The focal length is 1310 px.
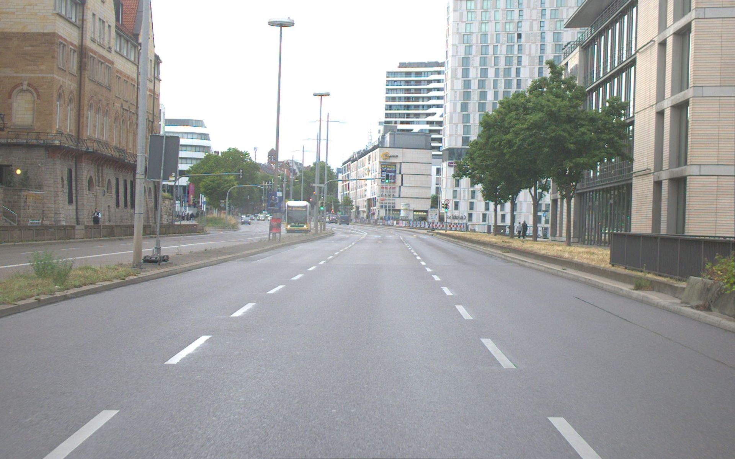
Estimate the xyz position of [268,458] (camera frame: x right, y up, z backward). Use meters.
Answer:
(-0.59, -1.43, -8.08)

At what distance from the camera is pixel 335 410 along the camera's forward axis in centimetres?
993

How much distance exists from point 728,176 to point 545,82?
2107 cm

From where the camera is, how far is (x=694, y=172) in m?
62.9

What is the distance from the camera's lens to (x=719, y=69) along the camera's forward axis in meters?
61.0

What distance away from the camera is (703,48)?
61.6 meters

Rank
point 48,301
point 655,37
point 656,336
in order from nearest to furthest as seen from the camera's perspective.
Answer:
point 656,336, point 48,301, point 655,37

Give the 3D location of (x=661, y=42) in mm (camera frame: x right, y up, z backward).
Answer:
(16273, 9940, -71916)

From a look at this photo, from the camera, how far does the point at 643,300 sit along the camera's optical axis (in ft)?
76.7

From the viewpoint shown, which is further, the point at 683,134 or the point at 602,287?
the point at 683,134

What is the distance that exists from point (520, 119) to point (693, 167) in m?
16.7

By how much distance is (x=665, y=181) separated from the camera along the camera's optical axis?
69760mm

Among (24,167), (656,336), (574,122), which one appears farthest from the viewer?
(24,167)

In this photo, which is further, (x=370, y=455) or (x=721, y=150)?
(x=721, y=150)

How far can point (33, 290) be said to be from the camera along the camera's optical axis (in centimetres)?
2095

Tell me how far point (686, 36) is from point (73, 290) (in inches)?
1946

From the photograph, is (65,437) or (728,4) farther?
(728,4)

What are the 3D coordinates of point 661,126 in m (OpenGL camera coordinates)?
(16.10, 5.30, -71.34)

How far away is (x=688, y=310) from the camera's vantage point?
1996 centimetres

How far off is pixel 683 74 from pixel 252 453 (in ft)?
200

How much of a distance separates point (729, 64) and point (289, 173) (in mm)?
24743

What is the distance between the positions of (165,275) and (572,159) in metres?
37.6

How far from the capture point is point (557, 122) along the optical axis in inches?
2501
